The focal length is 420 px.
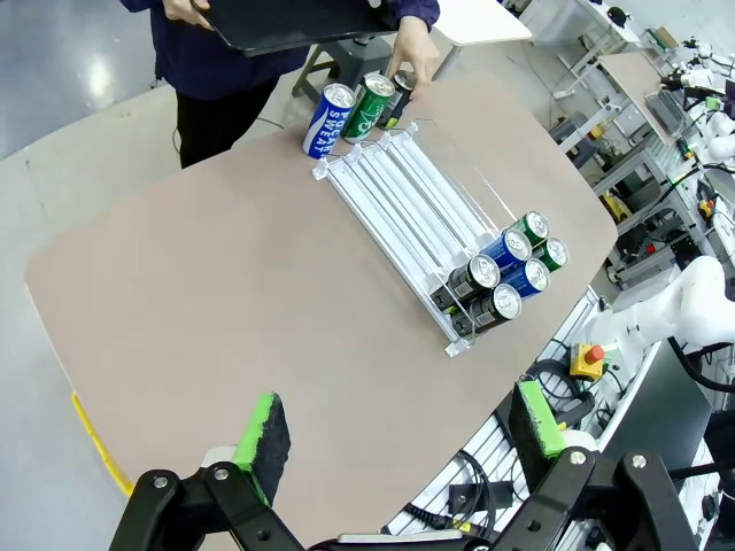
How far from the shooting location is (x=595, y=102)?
11.456 ft

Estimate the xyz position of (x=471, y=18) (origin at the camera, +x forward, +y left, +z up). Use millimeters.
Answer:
(1172, -351, 877)

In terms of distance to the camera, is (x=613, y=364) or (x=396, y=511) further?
(x=613, y=364)

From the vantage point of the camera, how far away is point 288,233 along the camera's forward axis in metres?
0.616

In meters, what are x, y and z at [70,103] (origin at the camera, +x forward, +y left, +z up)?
(1.452, 1.371, 0.819)

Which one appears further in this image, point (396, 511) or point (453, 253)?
point (453, 253)

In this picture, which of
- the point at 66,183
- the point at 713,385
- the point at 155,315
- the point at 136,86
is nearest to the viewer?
the point at 155,315

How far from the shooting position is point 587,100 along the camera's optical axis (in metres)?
3.466

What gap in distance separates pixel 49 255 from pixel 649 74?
9.934 feet

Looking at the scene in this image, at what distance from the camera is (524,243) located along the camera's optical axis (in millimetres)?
595

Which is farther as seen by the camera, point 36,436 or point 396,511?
point 36,436

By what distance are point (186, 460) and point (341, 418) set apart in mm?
215

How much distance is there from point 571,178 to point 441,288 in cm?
61.6

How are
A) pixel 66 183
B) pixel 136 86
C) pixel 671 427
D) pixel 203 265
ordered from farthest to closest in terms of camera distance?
pixel 136 86 → pixel 66 183 → pixel 671 427 → pixel 203 265

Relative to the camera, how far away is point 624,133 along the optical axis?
3022 mm

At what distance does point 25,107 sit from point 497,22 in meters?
2.083

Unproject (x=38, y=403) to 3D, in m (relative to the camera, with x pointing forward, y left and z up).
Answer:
(1.019, 1.080, -0.404)

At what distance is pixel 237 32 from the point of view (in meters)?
0.533

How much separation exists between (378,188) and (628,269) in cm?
222.5

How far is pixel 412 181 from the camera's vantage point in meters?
0.741

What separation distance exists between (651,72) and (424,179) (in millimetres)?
2515

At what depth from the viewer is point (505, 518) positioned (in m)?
0.717

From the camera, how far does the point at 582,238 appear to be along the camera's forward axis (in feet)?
2.958
